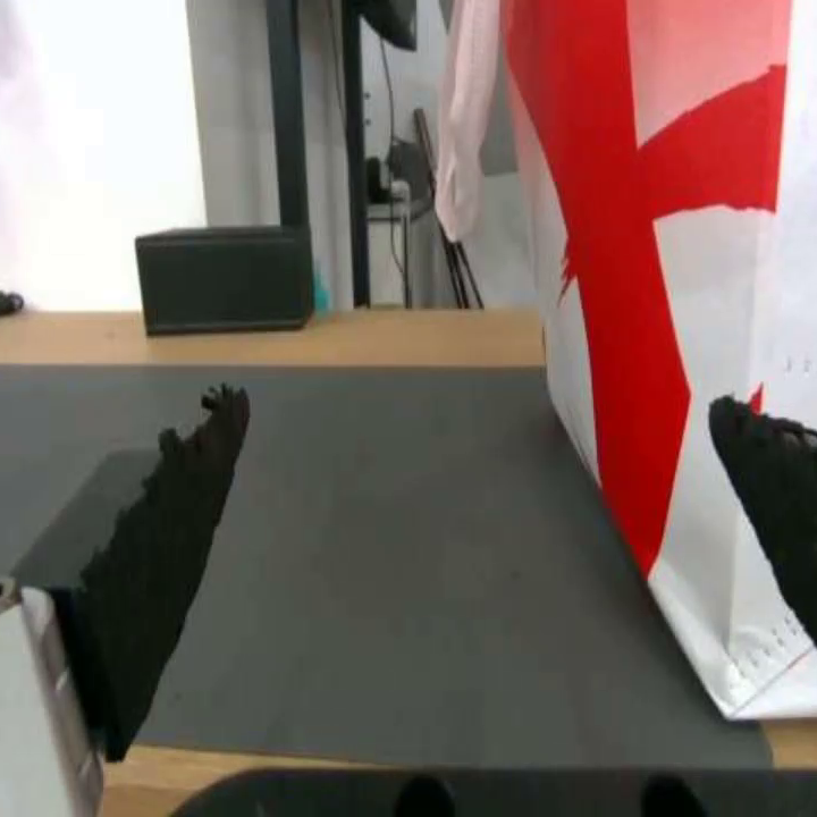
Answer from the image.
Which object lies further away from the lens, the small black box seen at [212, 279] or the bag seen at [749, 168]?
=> The small black box is deeper.
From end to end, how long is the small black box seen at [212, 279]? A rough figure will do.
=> 22 cm or so.
